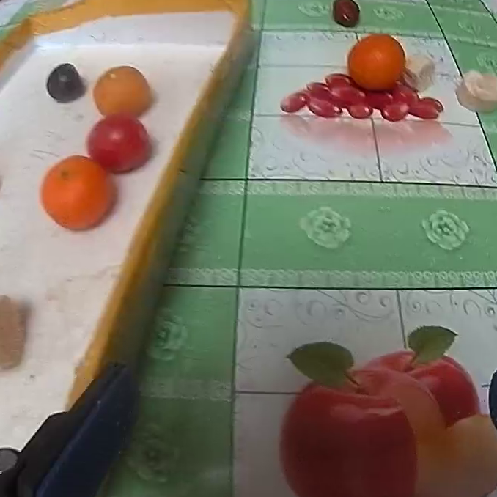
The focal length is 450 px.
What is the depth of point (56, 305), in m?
0.176
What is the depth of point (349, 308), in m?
0.184
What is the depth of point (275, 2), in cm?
31.9
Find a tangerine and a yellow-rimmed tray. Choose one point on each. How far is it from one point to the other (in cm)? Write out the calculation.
Tangerine: pixel (378, 56), depth ≈ 23.9 cm
Yellow-rimmed tray: pixel (85, 291), depth ≈ 18.0 cm
Offset across the image ≈ 18.7 cm
Depth offset = 23.9 − 18.0 = 5.9 cm
Total distance = √(offset across the image² + depth offset²) = √(18.7² + 5.9²) = 19.6 cm
